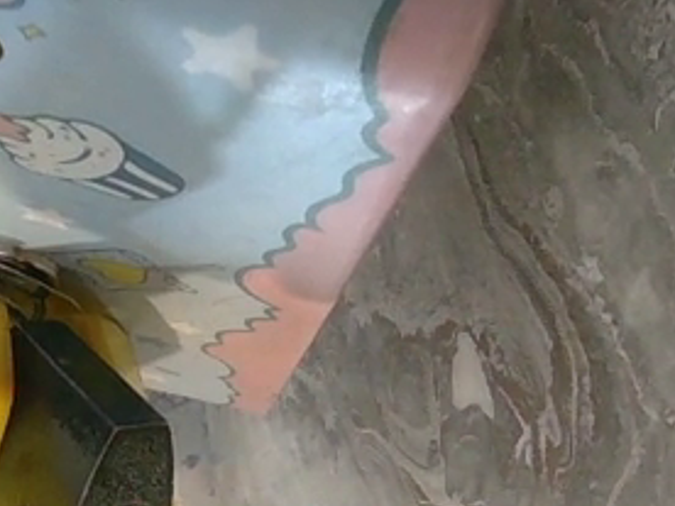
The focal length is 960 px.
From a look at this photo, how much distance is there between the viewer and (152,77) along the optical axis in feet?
0.236

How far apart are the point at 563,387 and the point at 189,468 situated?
23.63 inches

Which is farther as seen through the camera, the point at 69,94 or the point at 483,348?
the point at 483,348

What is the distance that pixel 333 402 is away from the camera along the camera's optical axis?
0.322m

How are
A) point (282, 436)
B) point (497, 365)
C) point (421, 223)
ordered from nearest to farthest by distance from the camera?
point (497, 365) < point (421, 223) < point (282, 436)

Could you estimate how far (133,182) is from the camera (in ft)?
0.291

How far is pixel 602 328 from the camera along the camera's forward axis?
151mm

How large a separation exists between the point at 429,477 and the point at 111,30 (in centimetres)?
18.6

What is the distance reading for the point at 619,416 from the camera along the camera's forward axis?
148 millimetres

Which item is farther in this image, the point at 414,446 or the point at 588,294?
the point at 414,446

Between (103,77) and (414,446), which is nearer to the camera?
(103,77)

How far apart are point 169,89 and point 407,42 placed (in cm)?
1.9

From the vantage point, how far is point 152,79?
0.237ft

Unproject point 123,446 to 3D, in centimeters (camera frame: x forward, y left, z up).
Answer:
(10.2, 2.4, -2.1)

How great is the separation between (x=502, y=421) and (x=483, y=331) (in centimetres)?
1.9

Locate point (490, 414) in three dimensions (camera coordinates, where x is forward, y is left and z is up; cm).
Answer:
(19.5, -3.1, -3.3)

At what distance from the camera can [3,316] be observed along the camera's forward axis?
11.6 cm

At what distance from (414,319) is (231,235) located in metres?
0.143

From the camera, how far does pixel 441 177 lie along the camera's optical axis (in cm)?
21.2

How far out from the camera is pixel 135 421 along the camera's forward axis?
0.339ft

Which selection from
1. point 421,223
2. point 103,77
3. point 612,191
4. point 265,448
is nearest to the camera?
point 103,77

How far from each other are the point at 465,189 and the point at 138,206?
11.6cm

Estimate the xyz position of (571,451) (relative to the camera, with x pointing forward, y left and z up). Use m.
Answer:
(0.163, -0.039, -0.034)
